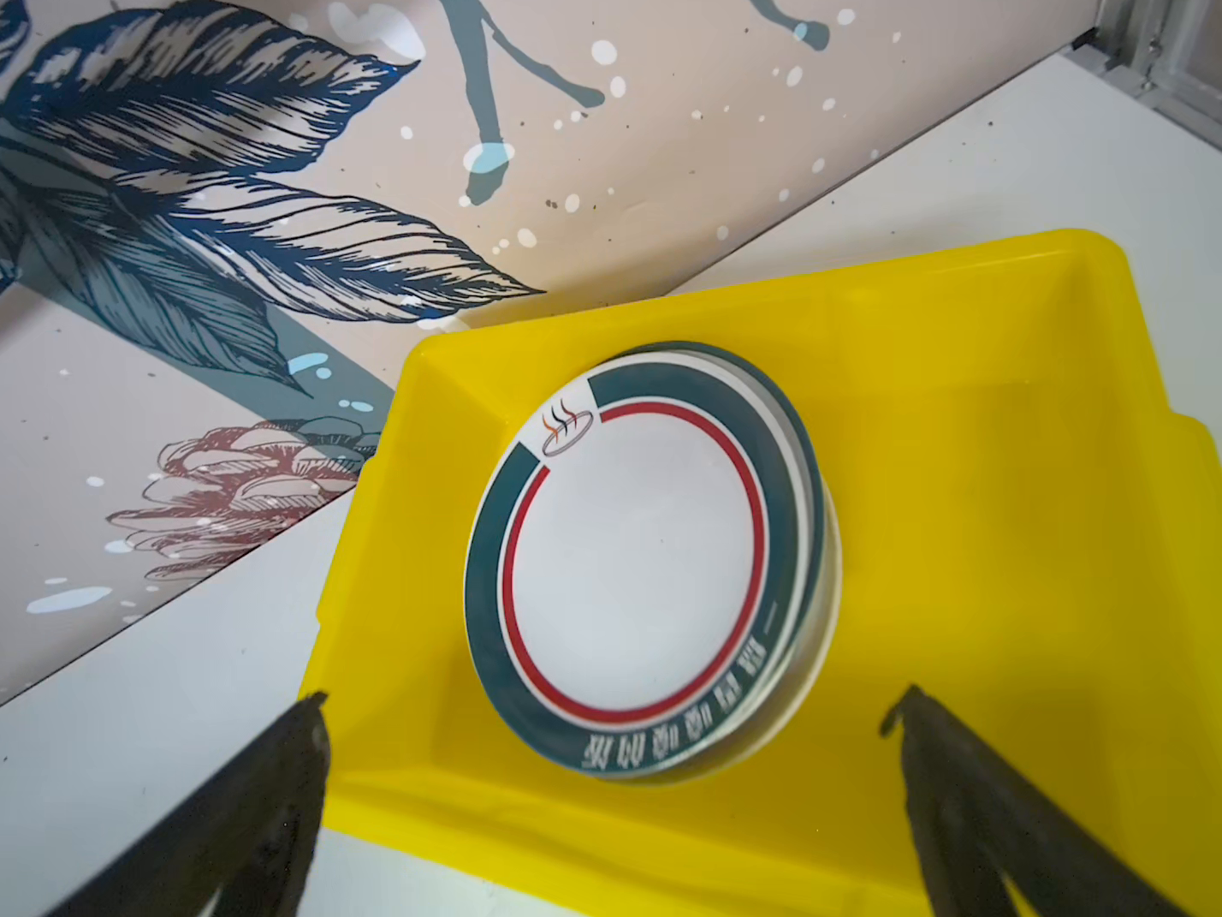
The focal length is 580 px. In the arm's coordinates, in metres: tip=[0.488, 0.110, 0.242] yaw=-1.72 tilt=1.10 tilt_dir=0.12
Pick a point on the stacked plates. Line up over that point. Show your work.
Stacked plates: at (637, 568)
Going straight down, the gripper lands at: (832, 763)
Offset right in the picture ≈ -0.066 m
Offset up in the picture ≈ 0.076 m
Picture right, in the arm's axes = (cos(yaw), sin(yaw)) = (cos(-1.72), sin(-1.72)) = (-0.149, -0.989)
Picture up, in the arm's axes = (-sin(yaw), cos(yaw)) = (0.989, -0.149)
Move = offset right × picture right + offset up × picture up = -0.066 × (-0.149, -0.989) + 0.076 × (0.989, -0.149) = (0.085, 0.054) m
Target = tip + move = (0.488, 0.110) + (0.085, 0.054) = (0.573, 0.164) m
Distance to move = √(0.085² + 0.054²) = 0.101 m
Lined up already (within 0.02 m)? 0.101 ≥ 0.02, so no
